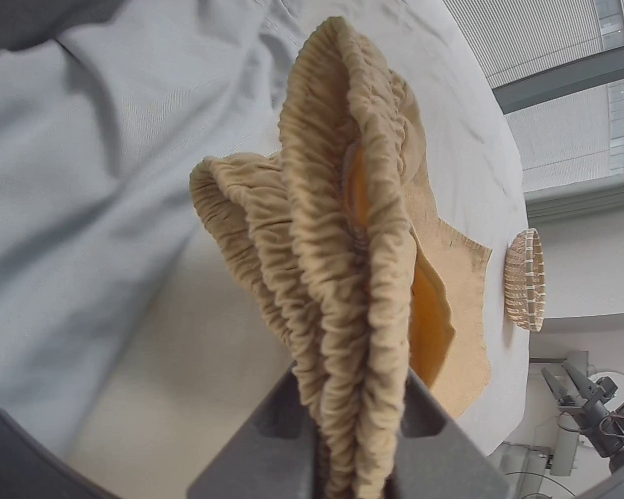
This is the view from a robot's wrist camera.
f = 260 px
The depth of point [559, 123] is 0.91 m.
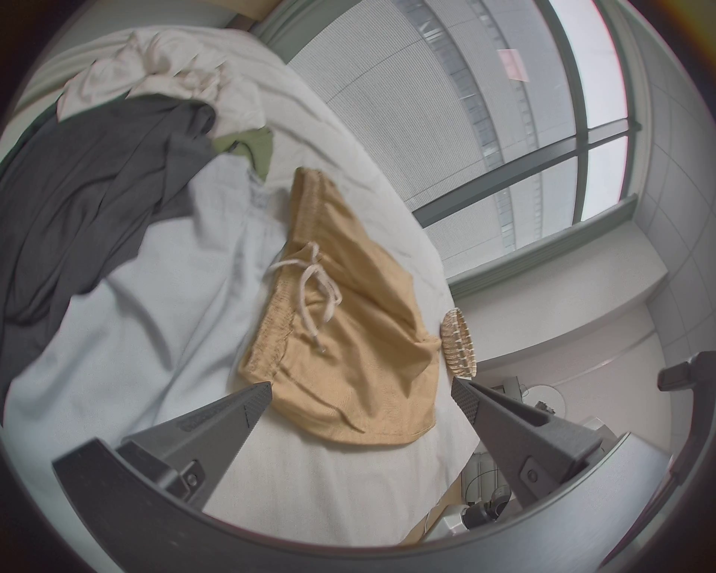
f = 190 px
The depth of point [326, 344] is 0.22 m.
